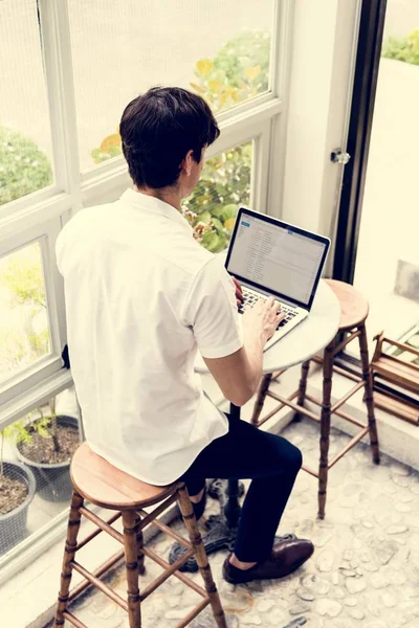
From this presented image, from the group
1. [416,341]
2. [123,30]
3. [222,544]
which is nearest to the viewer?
[123,30]

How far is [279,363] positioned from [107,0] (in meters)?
1.12

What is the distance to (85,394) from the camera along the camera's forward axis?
2039 millimetres

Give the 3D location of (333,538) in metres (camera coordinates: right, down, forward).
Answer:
(0.44, 0.80, 2.89)

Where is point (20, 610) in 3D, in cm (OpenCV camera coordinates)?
(-59, 93, 253)

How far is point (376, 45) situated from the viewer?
9.49 feet

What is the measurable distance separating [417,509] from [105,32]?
6.53ft

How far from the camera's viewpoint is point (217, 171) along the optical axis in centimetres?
297

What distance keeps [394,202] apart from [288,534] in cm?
135

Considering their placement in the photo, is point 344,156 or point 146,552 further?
point 344,156

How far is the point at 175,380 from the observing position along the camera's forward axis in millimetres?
1954

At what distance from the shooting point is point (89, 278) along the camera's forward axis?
6.11 feet

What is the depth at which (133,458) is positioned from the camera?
205 centimetres

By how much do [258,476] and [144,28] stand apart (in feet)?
4.45

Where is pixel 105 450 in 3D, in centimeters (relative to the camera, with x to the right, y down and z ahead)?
(-27, 36, 214)

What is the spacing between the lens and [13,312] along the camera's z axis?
2.41m

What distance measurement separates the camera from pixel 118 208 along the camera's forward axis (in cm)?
186

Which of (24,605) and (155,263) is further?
(24,605)

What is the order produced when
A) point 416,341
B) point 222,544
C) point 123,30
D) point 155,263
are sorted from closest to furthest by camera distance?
point 155,263 → point 123,30 → point 222,544 → point 416,341

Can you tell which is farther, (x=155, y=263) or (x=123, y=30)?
(x=123, y=30)

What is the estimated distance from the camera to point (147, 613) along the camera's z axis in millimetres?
2605

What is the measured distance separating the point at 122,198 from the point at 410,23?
153 centimetres

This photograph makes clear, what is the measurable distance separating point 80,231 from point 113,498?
677mm
